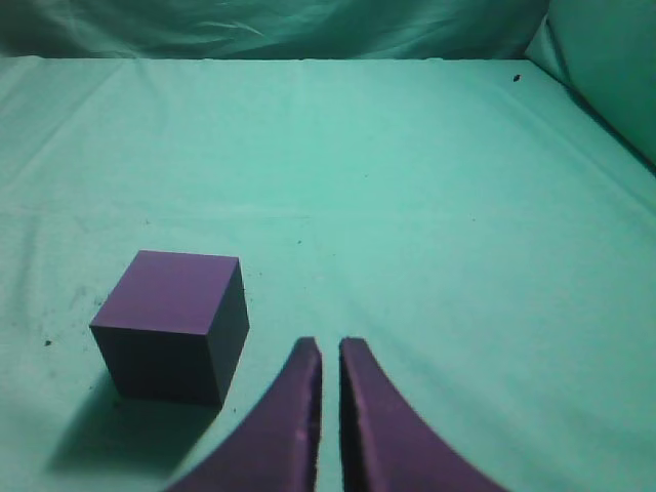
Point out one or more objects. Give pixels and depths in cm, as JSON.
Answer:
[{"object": "green cloth", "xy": [431, 205], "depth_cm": 38.8}, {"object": "cube block", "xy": [172, 326], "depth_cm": 22.3}]

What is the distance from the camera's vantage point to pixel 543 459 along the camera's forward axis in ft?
0.741

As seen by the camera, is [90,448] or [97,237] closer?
[90,448]

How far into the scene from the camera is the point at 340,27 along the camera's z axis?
649mm

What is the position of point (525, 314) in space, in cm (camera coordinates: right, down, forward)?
(11.4, 5.1, 29.7)

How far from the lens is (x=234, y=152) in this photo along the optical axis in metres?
0.462

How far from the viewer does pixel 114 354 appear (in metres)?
0.235

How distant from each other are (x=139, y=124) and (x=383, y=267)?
320 mm

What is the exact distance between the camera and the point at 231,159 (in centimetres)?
45.1

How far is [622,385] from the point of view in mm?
256

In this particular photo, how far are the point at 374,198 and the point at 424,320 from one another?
5.18 inches

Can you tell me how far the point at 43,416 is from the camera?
0.246 metres

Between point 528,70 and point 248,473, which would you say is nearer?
point 248,473

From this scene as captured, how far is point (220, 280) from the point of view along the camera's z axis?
0.247 metres

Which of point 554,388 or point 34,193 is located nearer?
point 554,388

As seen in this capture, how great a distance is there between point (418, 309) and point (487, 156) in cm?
20.4

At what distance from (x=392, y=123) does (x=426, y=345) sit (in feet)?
0.933

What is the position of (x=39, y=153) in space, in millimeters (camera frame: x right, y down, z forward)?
(-268, -68, 467)
